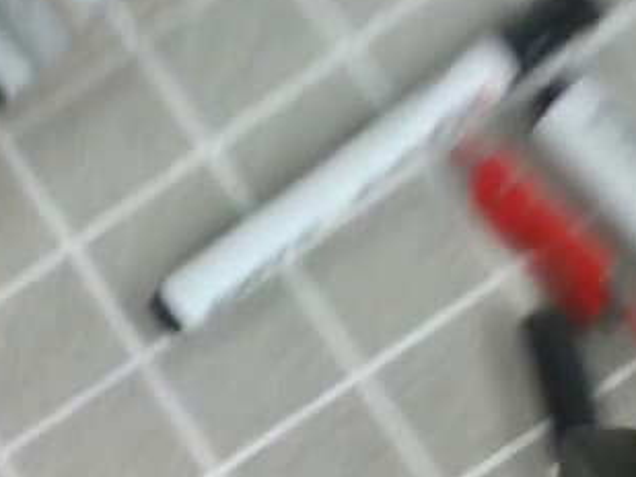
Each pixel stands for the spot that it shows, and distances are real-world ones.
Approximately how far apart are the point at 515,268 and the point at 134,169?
111mm

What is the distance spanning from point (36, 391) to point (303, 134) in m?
0.106

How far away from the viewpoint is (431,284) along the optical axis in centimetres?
34.6

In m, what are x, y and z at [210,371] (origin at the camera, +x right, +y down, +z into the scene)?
(-0.030, 0.037, 0.347)

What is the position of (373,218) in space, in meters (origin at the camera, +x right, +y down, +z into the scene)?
(0.015, -0.005, 0.350)

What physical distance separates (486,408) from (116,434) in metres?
0.102

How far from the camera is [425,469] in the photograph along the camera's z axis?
13.31 inches

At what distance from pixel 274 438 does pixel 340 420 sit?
1.9cm

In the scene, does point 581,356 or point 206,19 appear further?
point 206,19

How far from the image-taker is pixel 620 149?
0.334 metres

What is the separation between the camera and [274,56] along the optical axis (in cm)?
36.1

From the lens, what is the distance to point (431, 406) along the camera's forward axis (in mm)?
341

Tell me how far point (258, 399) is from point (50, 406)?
0.060 metres

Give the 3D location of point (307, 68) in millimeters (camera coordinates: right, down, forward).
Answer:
(-3, -49, 360)

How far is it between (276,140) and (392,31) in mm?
45

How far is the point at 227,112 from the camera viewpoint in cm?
36.0

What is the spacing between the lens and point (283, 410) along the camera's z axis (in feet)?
1.127

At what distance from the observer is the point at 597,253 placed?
0.337m

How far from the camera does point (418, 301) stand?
1.134ft
